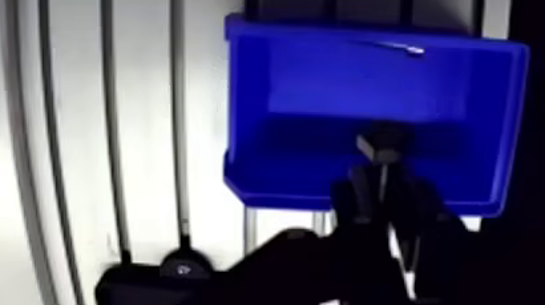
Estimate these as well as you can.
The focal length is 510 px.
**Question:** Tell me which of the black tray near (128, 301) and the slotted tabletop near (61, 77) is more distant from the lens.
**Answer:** the black tray

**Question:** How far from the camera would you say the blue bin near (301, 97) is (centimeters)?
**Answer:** approx. 33.8 cm

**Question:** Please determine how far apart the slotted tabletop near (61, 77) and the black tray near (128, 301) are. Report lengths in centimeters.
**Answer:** approx. 18.5 cm

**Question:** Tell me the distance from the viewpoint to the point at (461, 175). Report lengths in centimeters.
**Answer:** approx. 31.1 cm

